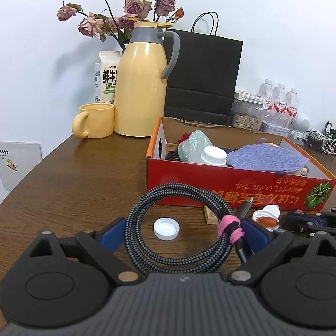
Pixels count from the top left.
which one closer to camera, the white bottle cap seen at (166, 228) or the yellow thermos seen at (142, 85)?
The white bottle cap.
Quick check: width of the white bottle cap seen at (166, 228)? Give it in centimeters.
Roughly 3.1 centimeters.
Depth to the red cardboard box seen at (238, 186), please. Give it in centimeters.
Roughly 25.7 centimeters.
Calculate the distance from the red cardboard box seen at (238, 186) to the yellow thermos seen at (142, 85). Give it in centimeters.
Roughly 33.9 centimeters.
